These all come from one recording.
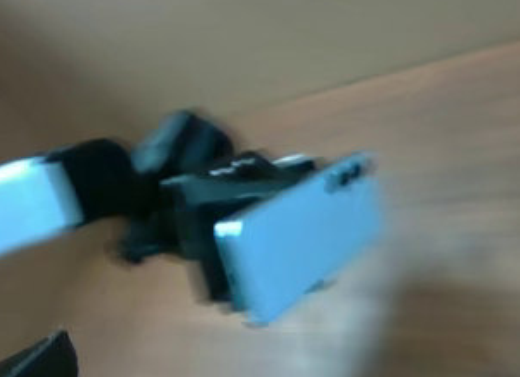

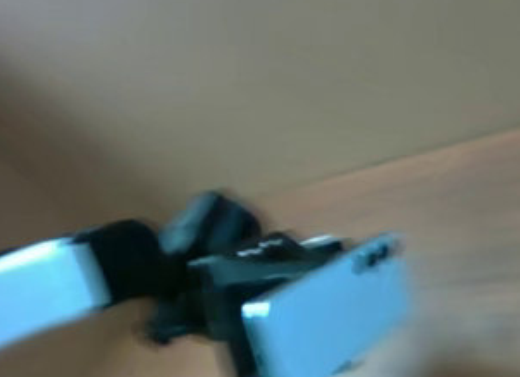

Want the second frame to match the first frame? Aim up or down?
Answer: down
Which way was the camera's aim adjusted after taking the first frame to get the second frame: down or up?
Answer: up
